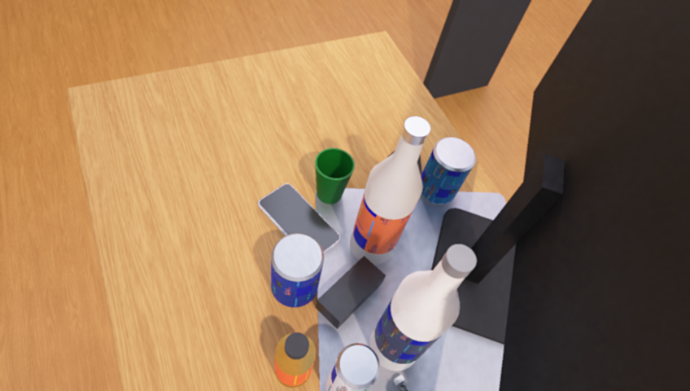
(1) From where this photo was taken, how far away is the bottle @ [294, 359], in m? Number only.
Solution: 0.573
(2) Taking the can @ [354, 369] as the reference, how far behind it is the spot at pixel [20, 270] in depth, in m? Number only.
Solution: 0.897
(3) Quick sanity check: the spot at pixel [501, 102] more than 1.5 m out from the camera?
Solution: Yes
(4) closer to camera: the spot at pixel [626, 256] or the spot at pixel [447, 232]?
Solution: spot at pixel [626, 256]
(5) Give me the depth of the spot at pixel [479, 300]. [m] Number only.
Solution: 0.754
